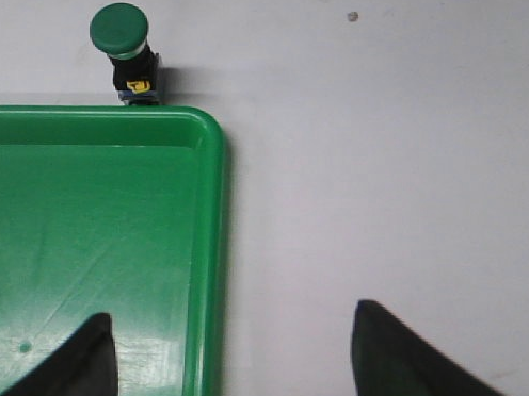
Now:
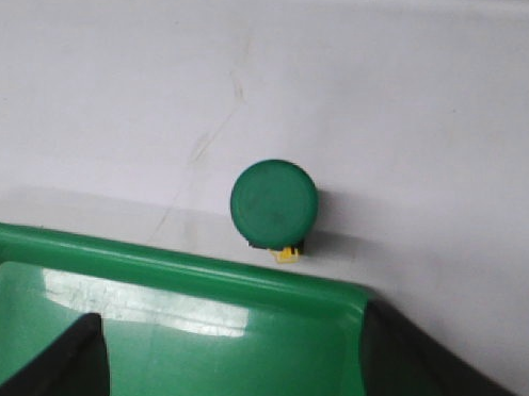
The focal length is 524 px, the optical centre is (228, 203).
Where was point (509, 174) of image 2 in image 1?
[294, 41]
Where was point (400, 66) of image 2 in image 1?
out of view
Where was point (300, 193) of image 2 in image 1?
[134, 18]
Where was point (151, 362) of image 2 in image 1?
[52, 196]
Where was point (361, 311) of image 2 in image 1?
[196, 119]
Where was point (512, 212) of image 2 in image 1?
[299, 63]
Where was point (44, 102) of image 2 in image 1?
out of view
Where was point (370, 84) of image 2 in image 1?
[199, 1]
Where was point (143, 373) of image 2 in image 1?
[46, 204]
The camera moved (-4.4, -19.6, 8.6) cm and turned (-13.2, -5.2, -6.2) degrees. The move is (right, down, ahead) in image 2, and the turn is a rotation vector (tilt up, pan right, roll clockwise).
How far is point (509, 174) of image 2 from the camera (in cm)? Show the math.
Match in image 1: (294, 41)
Lens distortion: small
Corrected for the turn = (294, 41) rotated by (13.2, 5.2, 6.2) degrees = (379, -96)
Disparity in y = -96 - 174 = -270 px
Pixels from centre = -96 - 203 = -299 px
Depth = (focal length * move down - pixels from centre * move ahead) / disparity = (524 * (-19.6) - (-299) * 8.6) / (-270) = (-10270.4 - (-2571.4)) / (-270) = -7699 / (-270) = 28.5 cm
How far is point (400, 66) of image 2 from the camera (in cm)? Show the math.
Match in image 1: out of view, so can't triangulate
Estimated depth ≈ 30.3 cm
